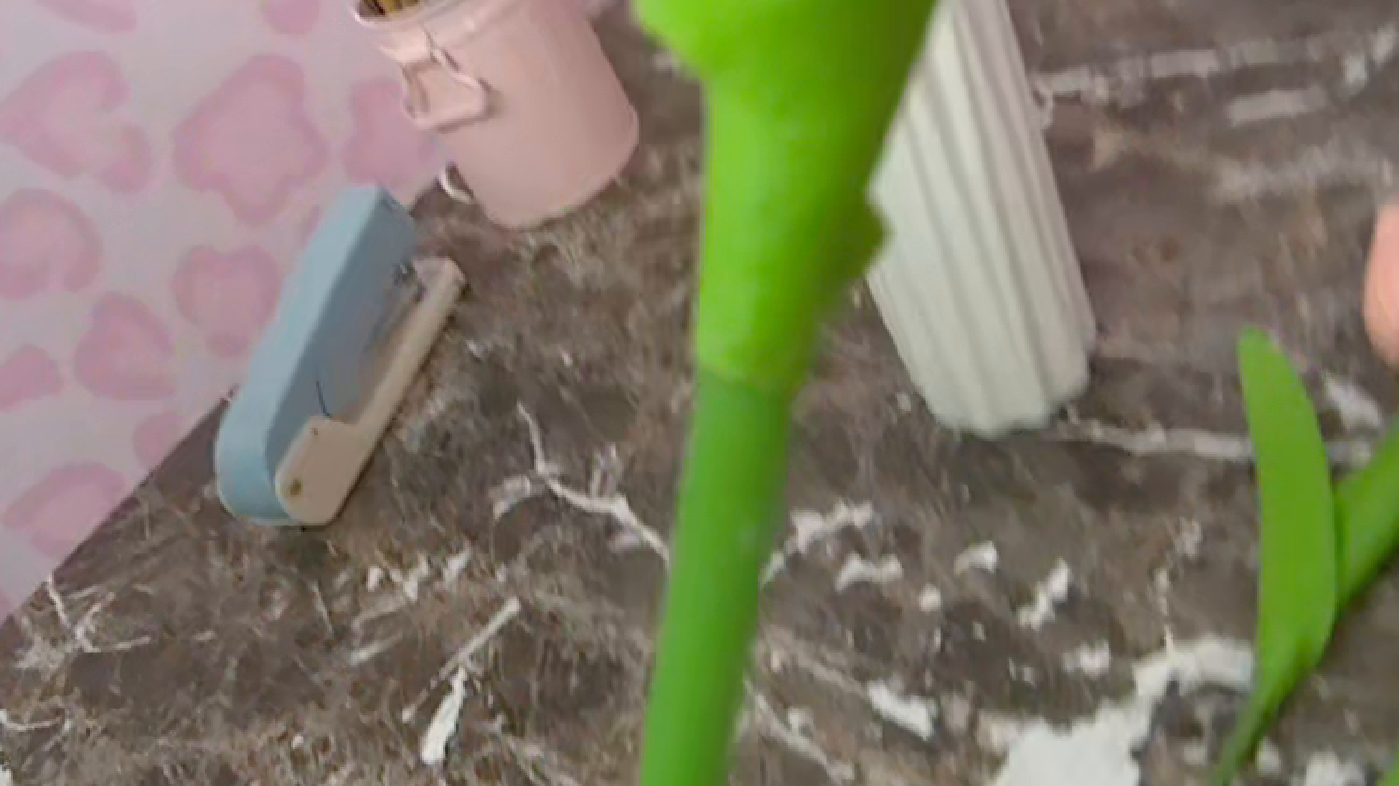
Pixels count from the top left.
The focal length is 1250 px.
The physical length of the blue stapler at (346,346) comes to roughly 15cm.
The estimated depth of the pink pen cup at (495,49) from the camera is 55cm.
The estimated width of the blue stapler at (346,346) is 6cm.
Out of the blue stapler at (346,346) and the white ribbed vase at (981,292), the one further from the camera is the blue stapler.
